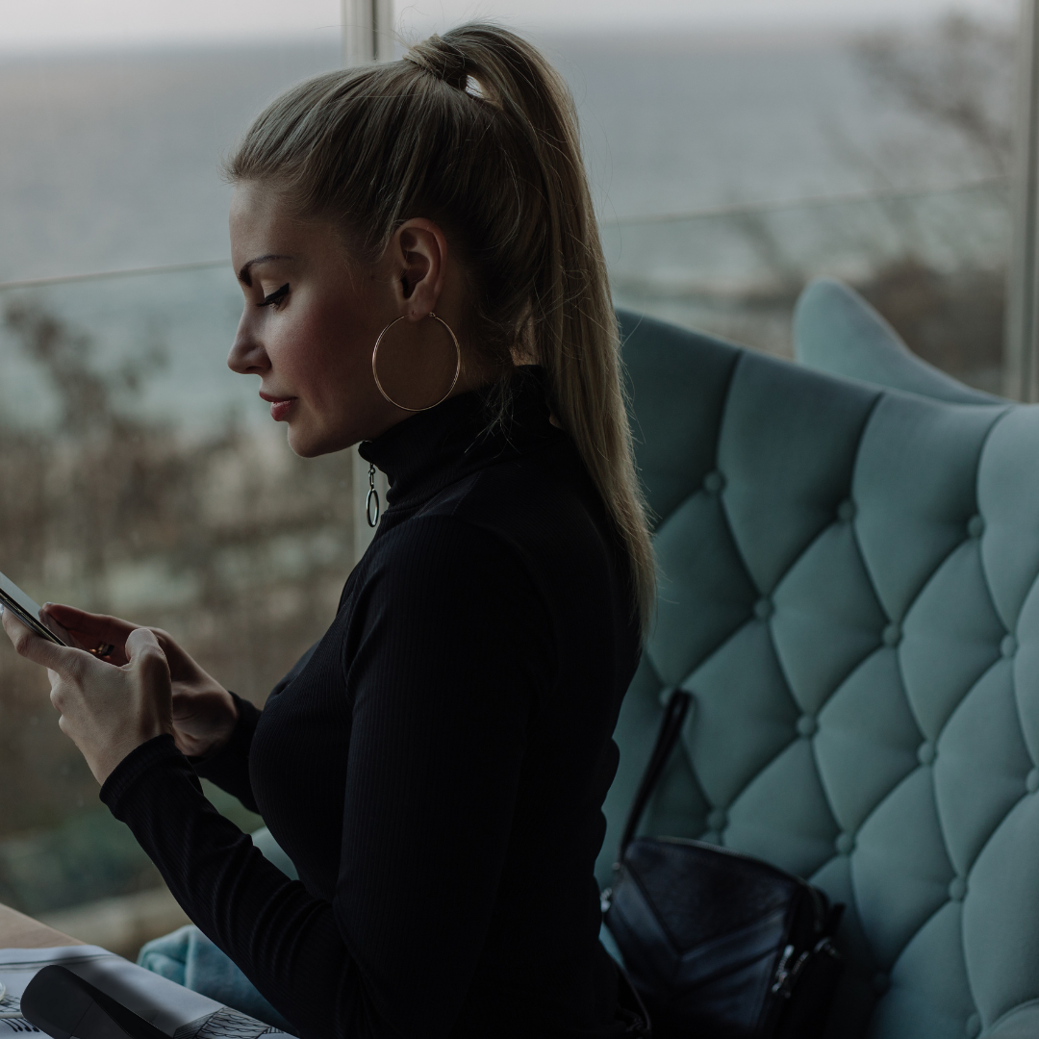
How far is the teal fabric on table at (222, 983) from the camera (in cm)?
201.7
